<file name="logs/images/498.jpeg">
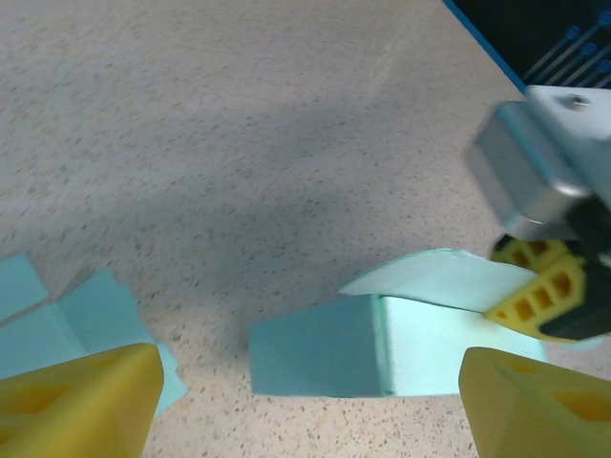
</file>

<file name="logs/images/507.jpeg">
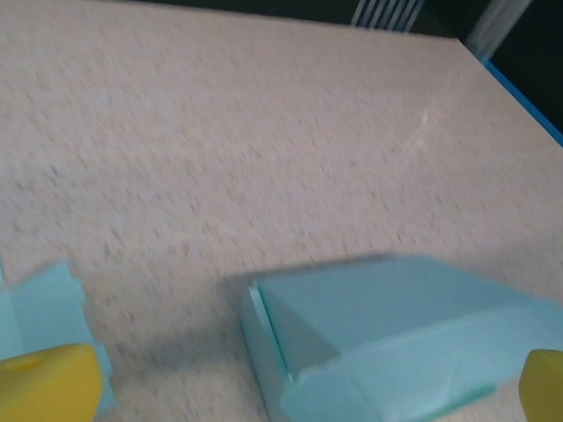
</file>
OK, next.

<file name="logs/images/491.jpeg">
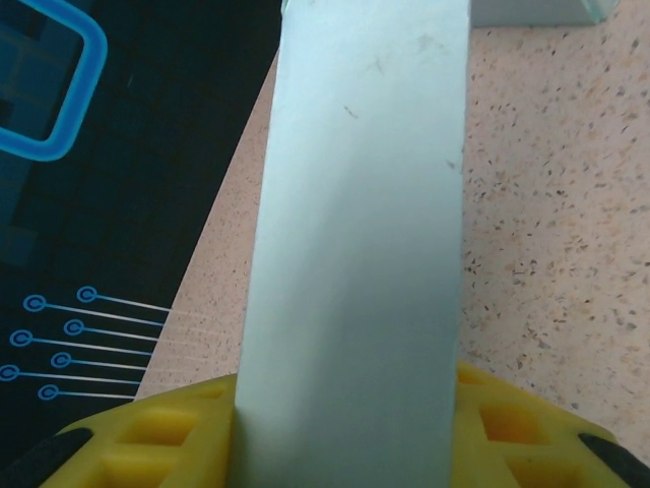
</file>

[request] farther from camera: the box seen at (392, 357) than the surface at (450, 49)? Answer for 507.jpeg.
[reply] No.
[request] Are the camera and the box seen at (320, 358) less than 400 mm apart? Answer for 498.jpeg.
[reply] Yes.
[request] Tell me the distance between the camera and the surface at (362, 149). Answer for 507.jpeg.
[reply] That's 471 mm.
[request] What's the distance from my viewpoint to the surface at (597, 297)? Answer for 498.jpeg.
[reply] About 141 mm from the camera.
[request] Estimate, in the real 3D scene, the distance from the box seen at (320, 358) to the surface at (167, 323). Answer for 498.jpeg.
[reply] 134 mm
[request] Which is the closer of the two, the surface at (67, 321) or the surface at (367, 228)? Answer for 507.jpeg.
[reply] The surface at (67, 321) is nearer.
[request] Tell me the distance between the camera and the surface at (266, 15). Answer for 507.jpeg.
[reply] Approximately 598 mm.
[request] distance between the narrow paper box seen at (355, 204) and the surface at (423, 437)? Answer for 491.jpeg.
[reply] My estimate is 39 mm.
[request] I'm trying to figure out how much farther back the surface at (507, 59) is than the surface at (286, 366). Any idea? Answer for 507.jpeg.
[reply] Just about 504 mm.
